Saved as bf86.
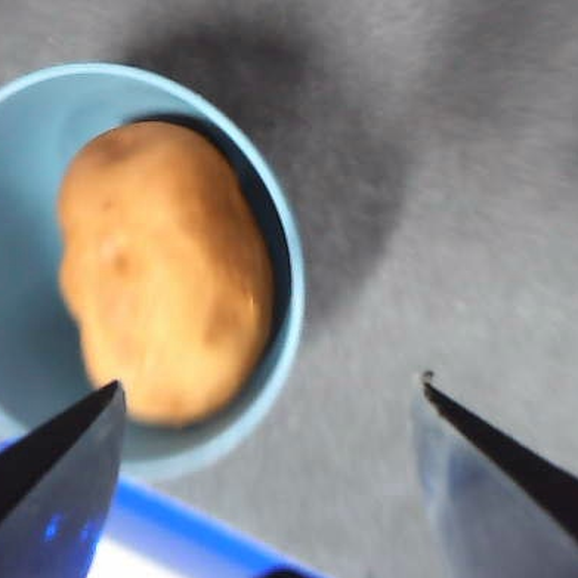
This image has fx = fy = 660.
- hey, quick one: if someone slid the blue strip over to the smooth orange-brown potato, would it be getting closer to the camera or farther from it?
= closer
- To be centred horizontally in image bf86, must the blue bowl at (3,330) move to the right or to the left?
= right
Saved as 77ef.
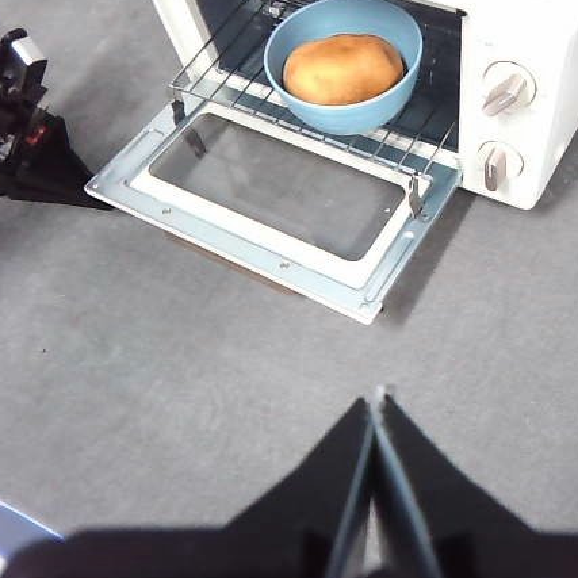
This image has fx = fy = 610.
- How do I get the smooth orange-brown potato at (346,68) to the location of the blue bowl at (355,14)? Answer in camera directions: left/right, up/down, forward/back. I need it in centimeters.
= 0.6 to the right, then 5.3 up, then 2.9 forward
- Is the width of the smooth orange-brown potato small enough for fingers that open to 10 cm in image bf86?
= yes
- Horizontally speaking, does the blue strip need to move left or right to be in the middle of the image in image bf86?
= right
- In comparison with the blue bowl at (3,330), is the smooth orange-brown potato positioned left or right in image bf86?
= right
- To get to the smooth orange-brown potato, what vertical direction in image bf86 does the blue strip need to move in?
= up
